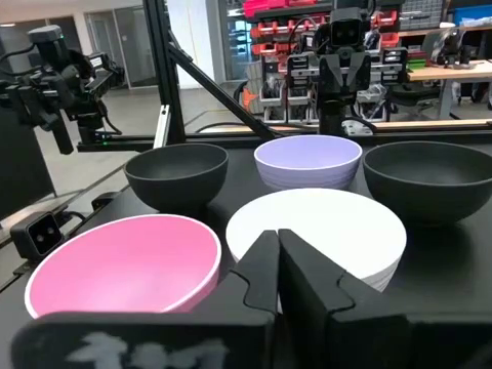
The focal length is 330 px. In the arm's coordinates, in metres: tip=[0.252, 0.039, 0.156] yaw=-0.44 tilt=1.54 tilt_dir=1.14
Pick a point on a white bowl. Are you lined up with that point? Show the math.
White bowl: at (324, 231)
Going straight down, the gripper lands: below the picture
Gap right in the picture ≈ 0.058 m
Gap up in the picture ≈ 0.192 m
Picture right, in the arm's axes = (cos(yaw), sin(yaw)) = (cos(-0.44), sin(-0.44)) = (0.905, -0.426)
Picture up, in the arm's axes = (-sin(yaw), cos(yaw)) = (0.426, 0.905)
Move = gap right × picture right + gap up × picture up = 0.058 × (0.905, -0.426) + 0.192 × (0.426, 0.905) = (0.134, 0.149) m
Goal = tip + move = (0.252, 0.039) + (0.134, 0.149) = (0.386, 0.188) m
Length of the move = √(0.134² + 0.149²) = 0.200 m
Lined up (within 0.02 m)? 0.200 ≥ 0.02, so no
